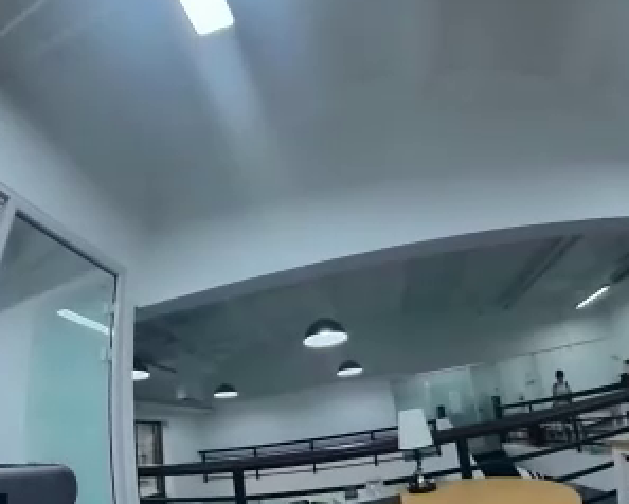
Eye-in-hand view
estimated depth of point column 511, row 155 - 2.273 metres
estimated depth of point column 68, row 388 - 1.459 metres
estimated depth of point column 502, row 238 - 2.040 metres
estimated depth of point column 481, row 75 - 2.756 metres
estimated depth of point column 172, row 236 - 2.505 metres
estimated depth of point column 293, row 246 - 2.189 metres
